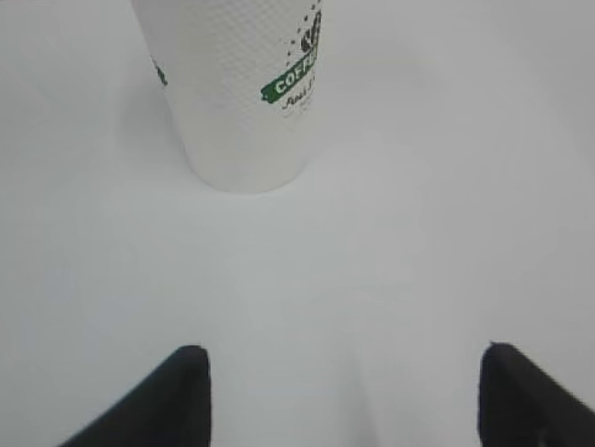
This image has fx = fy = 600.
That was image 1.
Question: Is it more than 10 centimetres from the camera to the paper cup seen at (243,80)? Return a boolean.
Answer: true

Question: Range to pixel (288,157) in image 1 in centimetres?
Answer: 27.5 centimetres

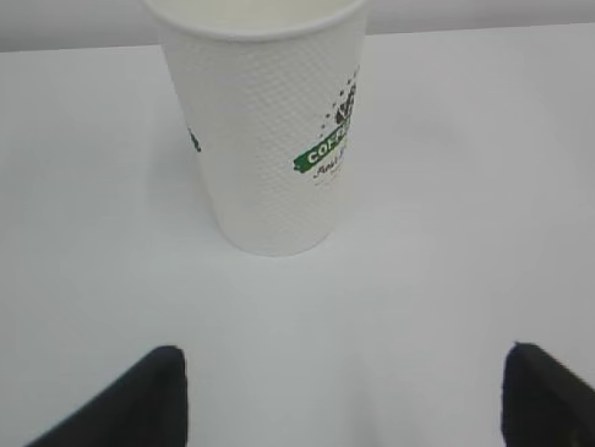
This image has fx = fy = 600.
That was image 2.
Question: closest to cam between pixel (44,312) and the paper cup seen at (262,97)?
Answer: the paper cup seen at (262,97)

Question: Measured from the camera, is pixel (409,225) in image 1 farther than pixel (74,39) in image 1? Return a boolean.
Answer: false

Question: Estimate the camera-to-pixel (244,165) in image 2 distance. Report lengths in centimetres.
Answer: 23.6 centimetres

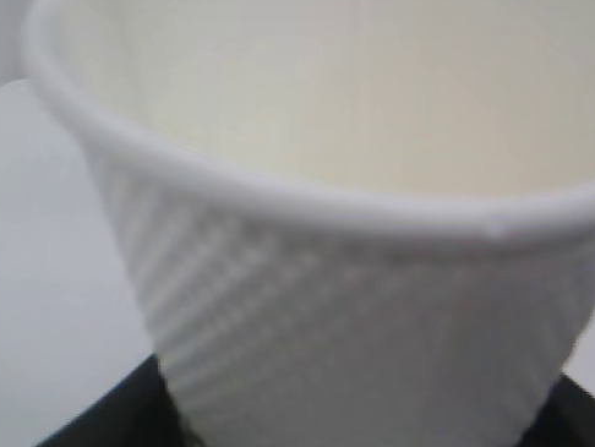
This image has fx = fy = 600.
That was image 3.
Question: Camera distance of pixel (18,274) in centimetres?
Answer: 40.5 centimetres

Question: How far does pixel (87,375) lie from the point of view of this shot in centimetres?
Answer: 32.8 centimetres

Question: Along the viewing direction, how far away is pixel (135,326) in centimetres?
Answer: 35.7 centimetres

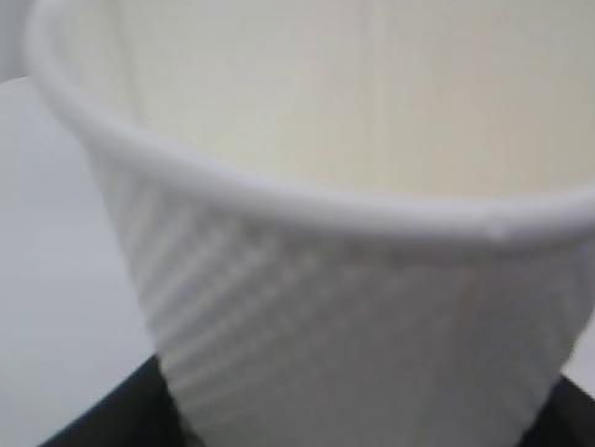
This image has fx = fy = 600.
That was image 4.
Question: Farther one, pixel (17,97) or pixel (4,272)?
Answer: pixel (17,97)

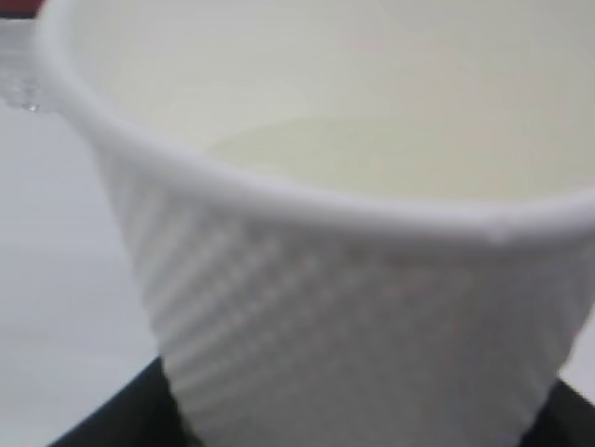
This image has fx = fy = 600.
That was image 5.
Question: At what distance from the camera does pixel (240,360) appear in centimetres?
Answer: 6.8 centimetres

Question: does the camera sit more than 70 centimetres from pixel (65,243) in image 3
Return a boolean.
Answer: false

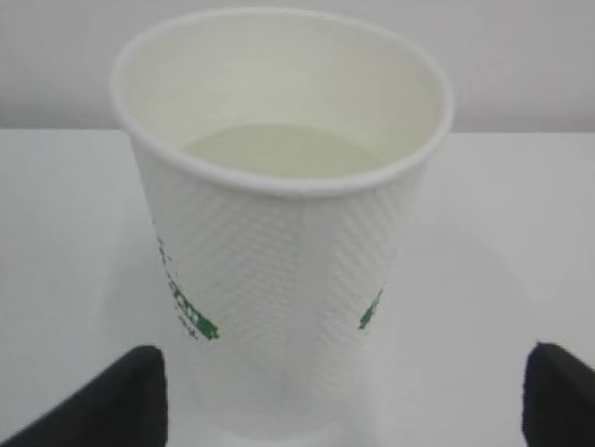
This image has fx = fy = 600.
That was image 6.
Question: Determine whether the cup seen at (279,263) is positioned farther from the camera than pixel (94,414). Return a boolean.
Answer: true

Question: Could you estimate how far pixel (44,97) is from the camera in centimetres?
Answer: 33.2 centimetres

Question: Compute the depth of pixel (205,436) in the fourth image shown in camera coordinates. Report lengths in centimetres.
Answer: 8.6 centimetres

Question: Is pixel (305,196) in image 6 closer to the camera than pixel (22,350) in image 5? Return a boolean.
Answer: true

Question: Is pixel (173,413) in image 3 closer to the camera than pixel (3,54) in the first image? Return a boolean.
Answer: true

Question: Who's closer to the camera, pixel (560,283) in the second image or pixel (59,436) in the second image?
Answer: pixel (59,436) in the second image

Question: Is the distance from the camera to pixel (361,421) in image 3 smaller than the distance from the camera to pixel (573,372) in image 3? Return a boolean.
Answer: true

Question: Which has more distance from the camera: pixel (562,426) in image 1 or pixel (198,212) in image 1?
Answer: pixel (198,212) in image 1

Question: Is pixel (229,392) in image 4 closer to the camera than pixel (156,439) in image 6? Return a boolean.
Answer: true

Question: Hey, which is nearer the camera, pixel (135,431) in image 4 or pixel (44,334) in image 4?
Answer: pixel (135,431) in image 4

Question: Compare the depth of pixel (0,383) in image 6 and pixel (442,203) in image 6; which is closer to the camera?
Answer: pixel (0,383) in image 6

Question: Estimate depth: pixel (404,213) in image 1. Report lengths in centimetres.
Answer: 27.1 centimetres

